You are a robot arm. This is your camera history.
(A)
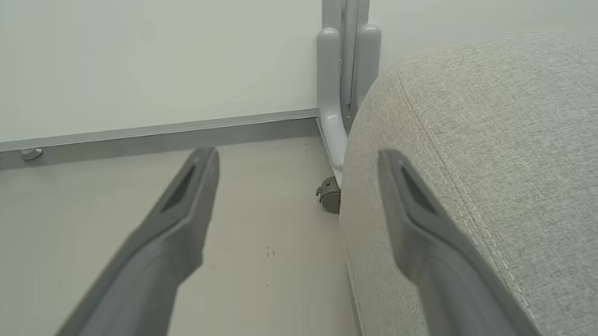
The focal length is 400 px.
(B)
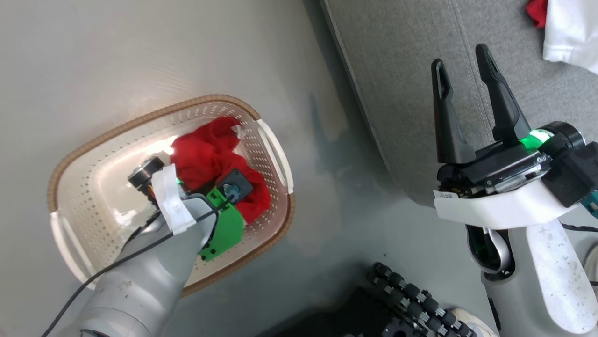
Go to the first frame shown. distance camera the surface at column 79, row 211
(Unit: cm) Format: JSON {"estimate_cm": 63.9}
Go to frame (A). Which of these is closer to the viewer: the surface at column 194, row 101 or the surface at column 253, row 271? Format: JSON {"estimate": "surface at column 253, row 271"}
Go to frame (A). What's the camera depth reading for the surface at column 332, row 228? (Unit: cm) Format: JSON {"estimate_cm": 61.1}
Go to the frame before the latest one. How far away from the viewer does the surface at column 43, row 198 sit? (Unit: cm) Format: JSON {"estimate_cm": 66.0}
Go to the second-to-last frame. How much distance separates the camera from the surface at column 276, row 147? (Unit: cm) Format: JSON {"estimate_cm": 74.4}
